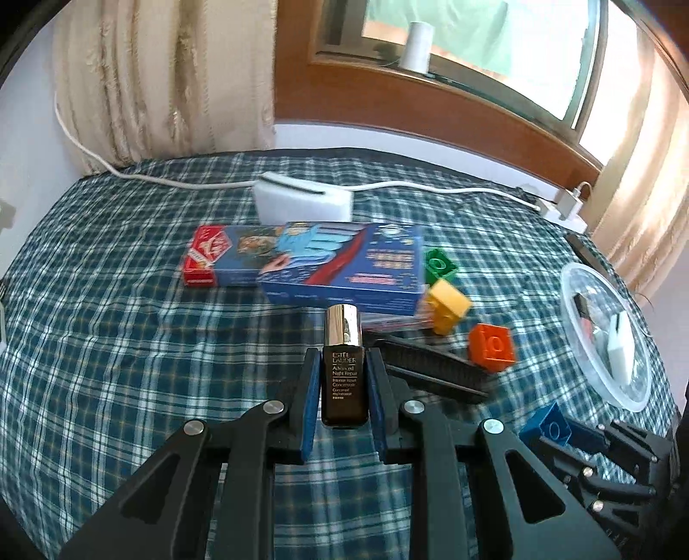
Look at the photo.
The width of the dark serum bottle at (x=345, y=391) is 17 millimeters.
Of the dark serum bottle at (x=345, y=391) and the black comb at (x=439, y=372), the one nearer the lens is the dark serum bottle.
